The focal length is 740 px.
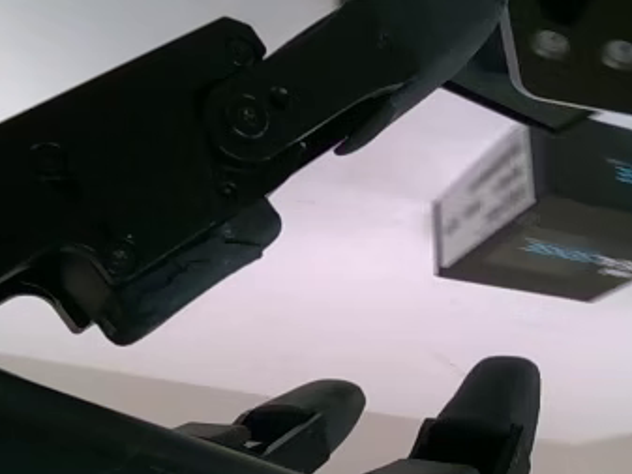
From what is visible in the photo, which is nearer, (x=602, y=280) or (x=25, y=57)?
(x=25, y=57)

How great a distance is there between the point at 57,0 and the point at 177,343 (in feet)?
1.22

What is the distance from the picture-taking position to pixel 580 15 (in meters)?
0.18

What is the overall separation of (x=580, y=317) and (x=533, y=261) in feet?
0.64

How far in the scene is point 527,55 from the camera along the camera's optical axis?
194 mm

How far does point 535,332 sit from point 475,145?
25.6 cm

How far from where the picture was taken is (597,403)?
2.372 ft

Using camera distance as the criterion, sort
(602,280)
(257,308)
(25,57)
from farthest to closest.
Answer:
(257,308) → (602,280) → (25,57)

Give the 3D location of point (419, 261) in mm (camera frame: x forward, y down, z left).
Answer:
(430, 15, -60)

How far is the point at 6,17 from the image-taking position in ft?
0.86

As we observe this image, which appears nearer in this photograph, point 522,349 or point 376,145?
point 376,145

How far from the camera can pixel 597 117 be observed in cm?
29.7

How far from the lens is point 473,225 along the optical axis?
1.070 ft

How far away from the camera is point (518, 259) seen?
13.04 inches

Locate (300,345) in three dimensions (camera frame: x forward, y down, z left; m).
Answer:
(0.583, 0.087, 0.012)

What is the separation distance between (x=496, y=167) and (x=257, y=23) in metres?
0.12

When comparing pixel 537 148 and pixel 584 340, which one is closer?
pixel 537 148

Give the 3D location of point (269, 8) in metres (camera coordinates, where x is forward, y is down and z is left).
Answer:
(0.253, -0.075, 0.015)

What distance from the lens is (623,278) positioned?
0.35 m

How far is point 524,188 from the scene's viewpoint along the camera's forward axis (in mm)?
292

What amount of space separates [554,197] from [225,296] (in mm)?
264

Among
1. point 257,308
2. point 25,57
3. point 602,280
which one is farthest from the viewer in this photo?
point 257,308

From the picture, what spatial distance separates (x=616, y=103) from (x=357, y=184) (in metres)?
0.17
